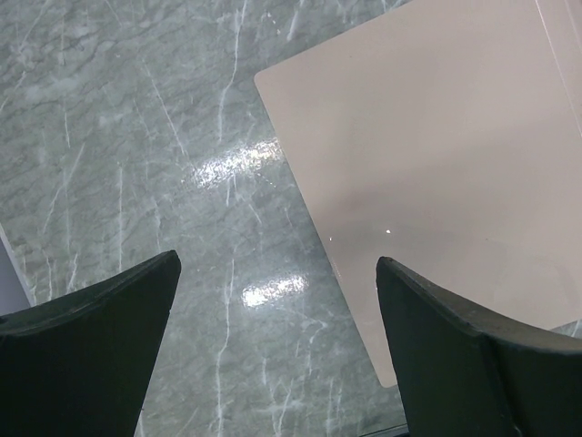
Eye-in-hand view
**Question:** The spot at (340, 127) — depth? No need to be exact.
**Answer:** 30 centimetres

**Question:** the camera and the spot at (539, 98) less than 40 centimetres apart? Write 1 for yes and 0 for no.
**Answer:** 1

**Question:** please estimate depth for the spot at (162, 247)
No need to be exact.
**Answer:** 33 centimetres

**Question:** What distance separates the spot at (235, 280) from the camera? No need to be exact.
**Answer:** 33 centimetres

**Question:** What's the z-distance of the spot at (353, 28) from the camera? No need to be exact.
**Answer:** 29 centimetres

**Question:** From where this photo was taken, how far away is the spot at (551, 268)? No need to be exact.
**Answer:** 31 centimetres

